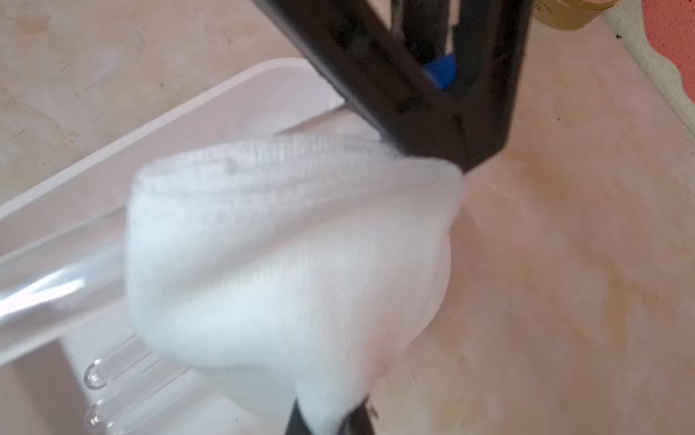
**which one closer to camera, the spot at (624,73) or the spot at (35,44)?**
the spot at (35,44)

**Estimate the distance between the camera and the spot at (312,375). I need it in centimetres.**
approximately 8.6 centimeters

**If I'm looking through this camera, how far away is the spot at (162,217), in centimetres?**
approximately 7.9 centimeters

**So how far away from us is the spot at (296,392) in this picture, in centimetres?**
approximately 8.9 centimeters

**From where this photo was taken, how far away is the spot at (297,336), in centimetres?**
approximately 8.5 centimeters

**Guess how far the spot at (458,152) is from the lens. I need it in centimetres.**
approximately 8.6 centimeters

